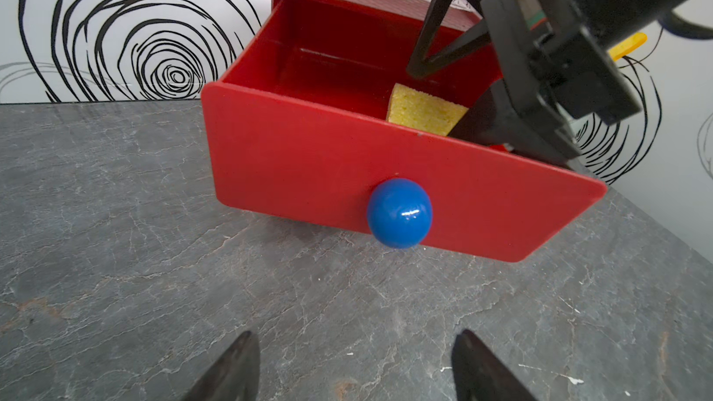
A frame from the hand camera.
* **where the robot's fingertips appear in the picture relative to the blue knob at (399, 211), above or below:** Below.
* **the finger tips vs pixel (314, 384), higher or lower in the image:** Higher.
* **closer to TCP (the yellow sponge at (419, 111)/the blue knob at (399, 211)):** The blue knob.
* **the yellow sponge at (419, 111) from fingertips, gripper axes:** Right by 5.2 cm; up by 2.6 cm; forward by 16.6 cm.
